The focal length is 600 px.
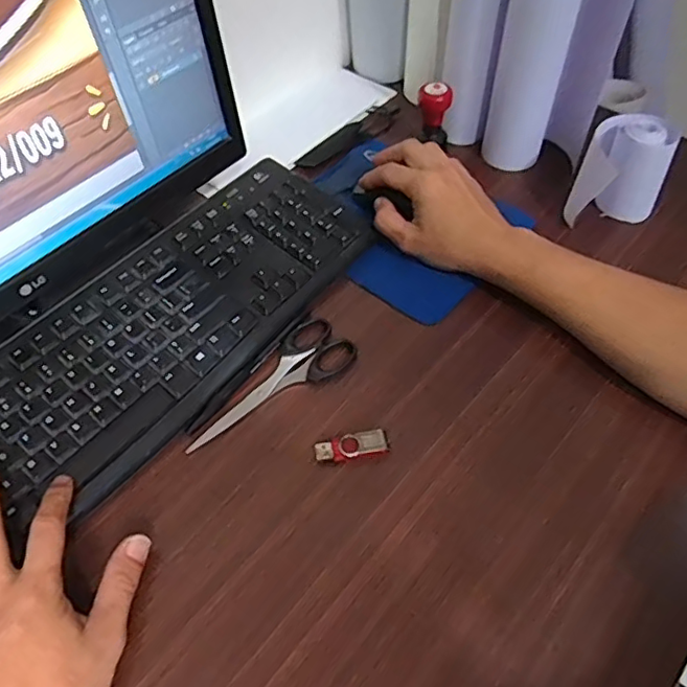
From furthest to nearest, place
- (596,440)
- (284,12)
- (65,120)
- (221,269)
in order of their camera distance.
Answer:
(284,12)
(221,269)
(596,440)
(65,120)

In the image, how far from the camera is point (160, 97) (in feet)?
1.475

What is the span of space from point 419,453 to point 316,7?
55.4cm

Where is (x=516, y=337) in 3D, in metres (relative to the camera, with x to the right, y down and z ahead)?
(0.143, -0.005, 0.499)

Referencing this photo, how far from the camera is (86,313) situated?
490 millimetres

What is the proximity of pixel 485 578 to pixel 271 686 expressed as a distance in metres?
0.149

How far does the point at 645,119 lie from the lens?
0.533m

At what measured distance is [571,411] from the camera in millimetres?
453

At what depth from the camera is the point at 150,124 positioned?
45.2 centimetres

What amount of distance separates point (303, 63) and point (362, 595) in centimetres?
64.1

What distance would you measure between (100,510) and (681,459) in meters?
0.417

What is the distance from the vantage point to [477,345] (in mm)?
494

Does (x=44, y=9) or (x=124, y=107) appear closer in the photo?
(x=44, y=9)

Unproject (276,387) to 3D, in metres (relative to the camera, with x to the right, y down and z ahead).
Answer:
(-0.053, 0.035, 0.478)

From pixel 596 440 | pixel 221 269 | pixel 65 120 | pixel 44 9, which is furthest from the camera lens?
pixel 221 269

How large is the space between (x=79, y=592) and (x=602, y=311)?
16.61 inches

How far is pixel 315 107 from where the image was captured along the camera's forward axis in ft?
2.580

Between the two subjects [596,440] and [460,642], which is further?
[596,440]

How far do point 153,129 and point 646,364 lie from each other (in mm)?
412

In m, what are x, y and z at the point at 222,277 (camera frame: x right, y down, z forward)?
(-0.106, -0.058, 0.522)

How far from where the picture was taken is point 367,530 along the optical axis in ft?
1.332

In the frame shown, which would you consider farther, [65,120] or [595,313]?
[595,313]

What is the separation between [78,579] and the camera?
0.392 meters
